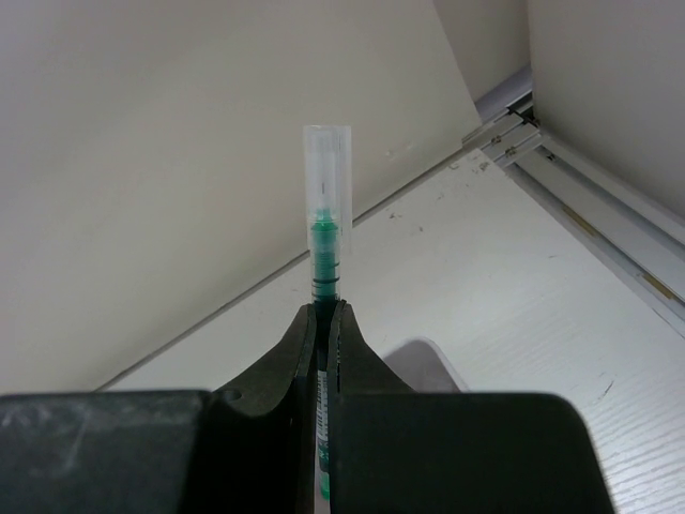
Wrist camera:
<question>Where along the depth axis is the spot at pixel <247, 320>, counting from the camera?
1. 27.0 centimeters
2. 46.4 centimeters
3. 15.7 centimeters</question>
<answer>2</answer>
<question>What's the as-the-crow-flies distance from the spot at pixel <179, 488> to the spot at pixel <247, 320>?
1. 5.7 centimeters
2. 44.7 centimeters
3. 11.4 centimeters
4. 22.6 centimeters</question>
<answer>2</answer>
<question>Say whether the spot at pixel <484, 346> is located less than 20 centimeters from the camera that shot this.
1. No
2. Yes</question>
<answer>1</answer>
